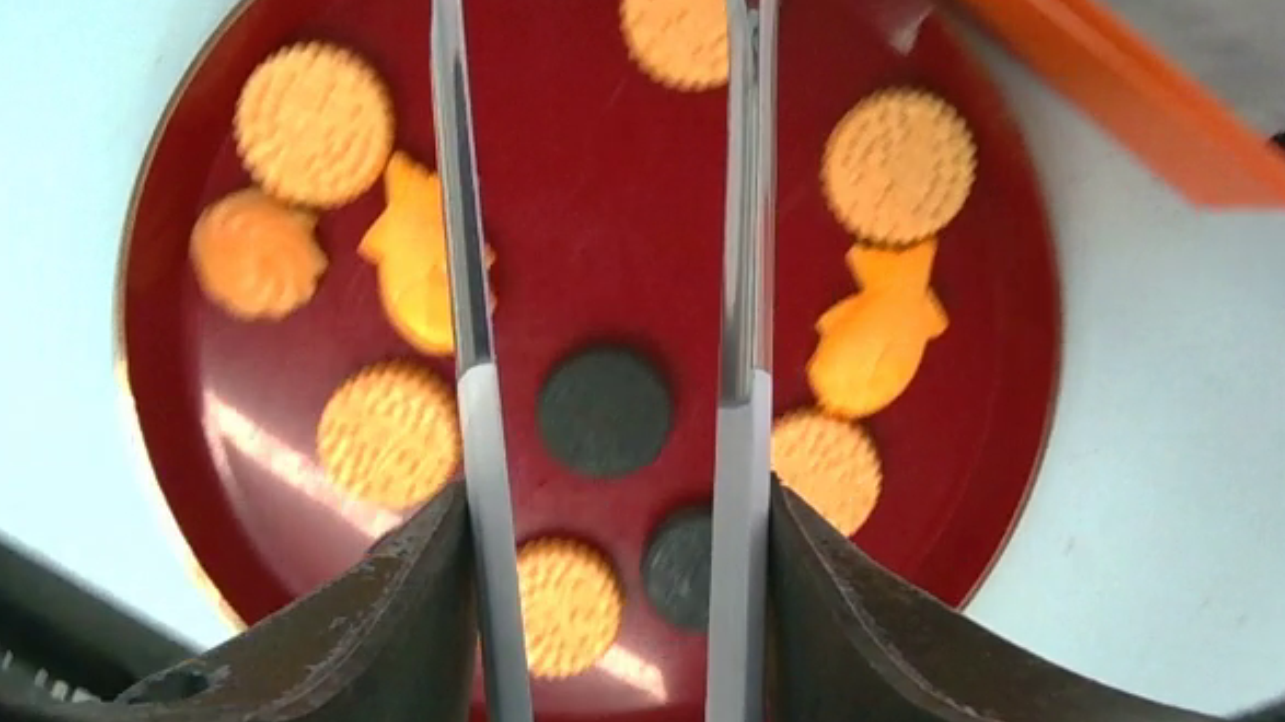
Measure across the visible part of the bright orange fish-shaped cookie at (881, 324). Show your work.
Real span ≈ 6.1 cm
Endpoints: (842, 415), (915, 246)
Span in pixels = √((915 − 842)² + (415 − 246)²) = 184 px
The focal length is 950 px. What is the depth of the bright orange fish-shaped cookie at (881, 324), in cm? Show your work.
Depth = focal length × real span ÷ span in pixels = 950 × 6.1 ÷ 184 = 31.5 cm
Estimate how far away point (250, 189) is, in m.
0.30
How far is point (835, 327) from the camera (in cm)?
31.2
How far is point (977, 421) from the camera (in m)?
0.33
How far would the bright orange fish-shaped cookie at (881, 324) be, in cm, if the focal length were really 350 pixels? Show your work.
Depth = focal length × real span ÷ span in pixels = 350 × 6.1 ÷ 184 = 11.6 cm
